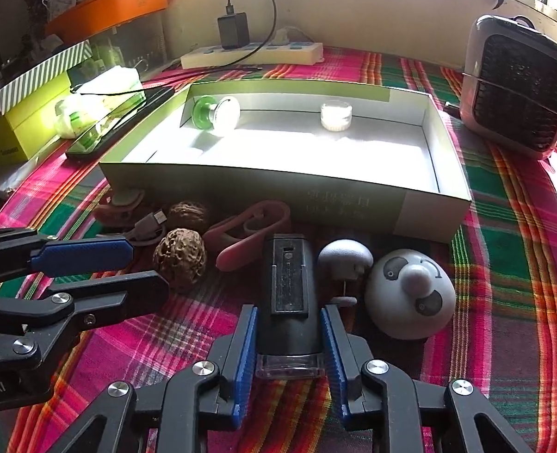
1. What is the depth separation between the spot at pixel (349, 356) and the spot at pixel (133, 146), the farther of the two in centimeters?
12.7
2. What is the depth separation between the spot at pixel (446, 369) and the spot at pixel (171, 176), the farther of the two in centimeters?
6.6
3. What is the depth separation between the spot at pixel (459, 381) and the spot at pixel (317, 291), the farther of the two in centimeters?
5.4
